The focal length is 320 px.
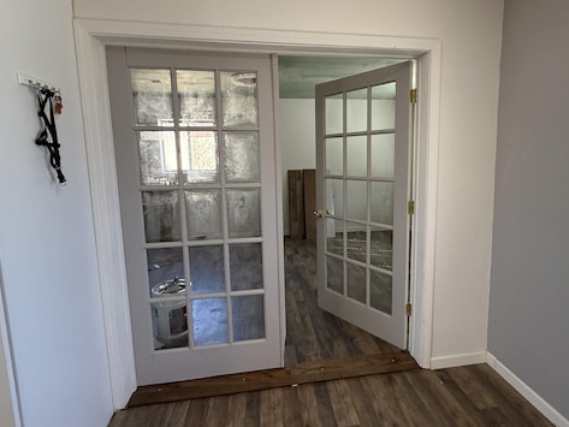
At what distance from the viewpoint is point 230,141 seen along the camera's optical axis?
1.92 meters

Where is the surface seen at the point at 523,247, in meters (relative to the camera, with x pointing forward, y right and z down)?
(1.74, 1.39, 0.19)

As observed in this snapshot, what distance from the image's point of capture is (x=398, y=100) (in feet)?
6.55

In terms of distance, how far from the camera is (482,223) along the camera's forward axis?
77.7 inches

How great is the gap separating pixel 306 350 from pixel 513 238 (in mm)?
1565

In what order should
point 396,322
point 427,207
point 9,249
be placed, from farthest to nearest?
point 396,322 > point 427,207 > point 9,249

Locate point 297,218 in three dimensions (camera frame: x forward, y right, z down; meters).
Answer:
(5.29, 0.25, 0.06)

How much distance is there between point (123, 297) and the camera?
77.2 inches

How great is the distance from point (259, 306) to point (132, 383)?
0.85m

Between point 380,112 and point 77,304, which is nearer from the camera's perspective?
point 77,304

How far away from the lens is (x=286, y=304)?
3080 millimetres

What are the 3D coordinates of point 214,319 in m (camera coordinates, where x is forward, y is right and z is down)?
(2.12, -0.42, 0.65)

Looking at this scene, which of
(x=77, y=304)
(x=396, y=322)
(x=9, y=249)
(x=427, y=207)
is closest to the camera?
(x=9, y=249)

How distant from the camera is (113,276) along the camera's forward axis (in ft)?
6.18

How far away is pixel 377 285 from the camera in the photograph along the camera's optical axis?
2.38 m

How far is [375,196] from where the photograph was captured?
2.25 metres

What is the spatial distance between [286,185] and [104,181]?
369 centimetres

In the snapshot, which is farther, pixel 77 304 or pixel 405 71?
pixel 405 71

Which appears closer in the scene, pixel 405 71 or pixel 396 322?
pixel 405 71

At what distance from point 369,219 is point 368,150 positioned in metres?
0.49

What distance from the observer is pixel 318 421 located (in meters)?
1.78

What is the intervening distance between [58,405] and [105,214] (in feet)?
2.78

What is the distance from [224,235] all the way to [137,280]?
0.56 meters
